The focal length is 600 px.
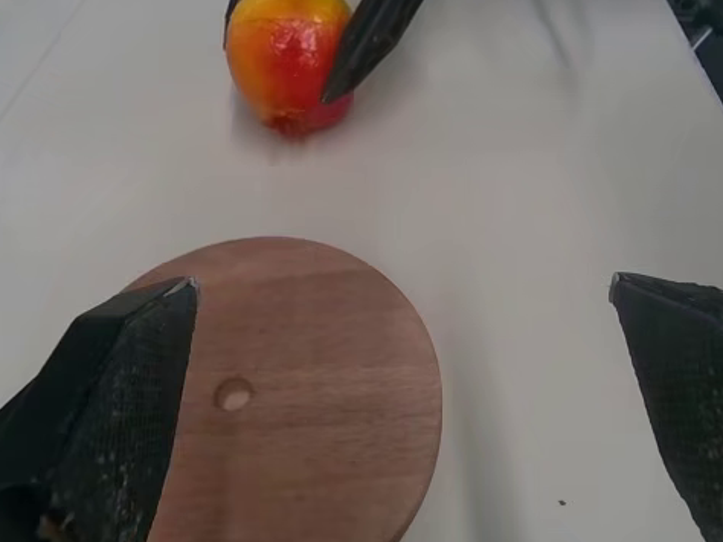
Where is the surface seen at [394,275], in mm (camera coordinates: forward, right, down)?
(250, 13, 2)

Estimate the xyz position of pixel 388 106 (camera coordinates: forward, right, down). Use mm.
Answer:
(320, 14, -89)

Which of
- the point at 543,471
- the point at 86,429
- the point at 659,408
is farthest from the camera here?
the point at 543,471

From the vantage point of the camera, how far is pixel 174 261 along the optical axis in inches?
10.05

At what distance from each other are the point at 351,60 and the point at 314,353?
134 millimetres

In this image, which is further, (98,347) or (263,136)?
(263,136)

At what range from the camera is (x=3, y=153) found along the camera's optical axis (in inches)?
13.22

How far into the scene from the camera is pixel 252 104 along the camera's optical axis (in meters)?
0.30

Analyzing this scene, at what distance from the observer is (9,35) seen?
1.387 feet

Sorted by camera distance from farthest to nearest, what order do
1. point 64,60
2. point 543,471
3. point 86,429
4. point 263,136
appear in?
point 64,60 → point 263,136 → point 543,471 → point 86,429

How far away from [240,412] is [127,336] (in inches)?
5.57

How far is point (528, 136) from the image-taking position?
0.30 m

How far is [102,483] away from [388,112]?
0.904 feet

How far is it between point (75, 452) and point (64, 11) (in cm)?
47.5

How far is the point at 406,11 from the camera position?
26.7cm

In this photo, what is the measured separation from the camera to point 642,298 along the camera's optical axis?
0.307 ft

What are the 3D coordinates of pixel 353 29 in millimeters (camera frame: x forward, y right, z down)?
(267, -4, -109)

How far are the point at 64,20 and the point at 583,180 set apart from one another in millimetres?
383

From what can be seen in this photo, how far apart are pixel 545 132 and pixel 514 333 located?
120 millimetres

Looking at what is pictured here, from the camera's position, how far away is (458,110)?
1.024 ft

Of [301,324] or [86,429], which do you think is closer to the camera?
[86,429]

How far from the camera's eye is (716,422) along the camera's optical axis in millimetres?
76

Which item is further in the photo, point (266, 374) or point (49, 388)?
point (266, 374)
